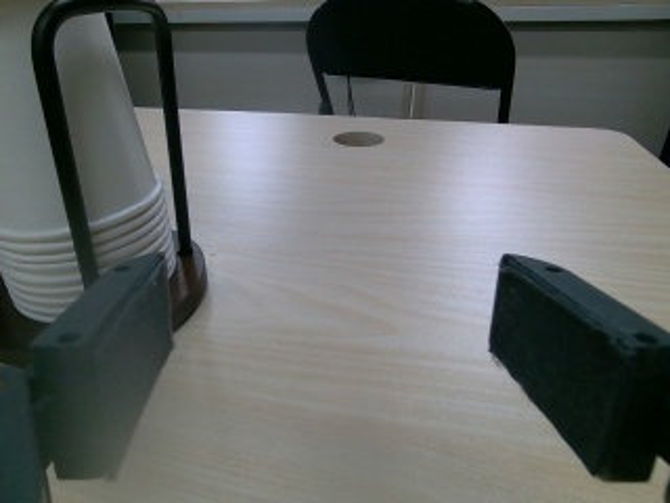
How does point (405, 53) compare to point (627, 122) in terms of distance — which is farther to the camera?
point (627, 122)

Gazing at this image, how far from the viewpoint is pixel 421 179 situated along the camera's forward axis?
35.5cm

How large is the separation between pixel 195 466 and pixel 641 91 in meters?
1.59

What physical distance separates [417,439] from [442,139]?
34.1 cm

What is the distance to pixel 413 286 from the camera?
23.3 cm

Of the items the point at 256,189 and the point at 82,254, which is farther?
the point at 256,189

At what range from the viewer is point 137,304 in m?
0.08

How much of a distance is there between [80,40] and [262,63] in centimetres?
149.3

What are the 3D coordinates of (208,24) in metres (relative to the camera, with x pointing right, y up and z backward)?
(-0.431, 0.772, -1.504)

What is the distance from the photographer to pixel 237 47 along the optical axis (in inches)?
59.70

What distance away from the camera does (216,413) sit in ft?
0.53

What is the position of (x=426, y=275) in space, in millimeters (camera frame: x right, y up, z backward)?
(47, -13, -242)

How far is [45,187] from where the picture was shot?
0.502 ft

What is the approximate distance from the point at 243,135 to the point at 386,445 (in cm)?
36.8

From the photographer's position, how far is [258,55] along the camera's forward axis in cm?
151.2

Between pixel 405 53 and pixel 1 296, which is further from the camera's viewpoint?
pixel 405 53

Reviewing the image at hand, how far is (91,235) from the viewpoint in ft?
0.54
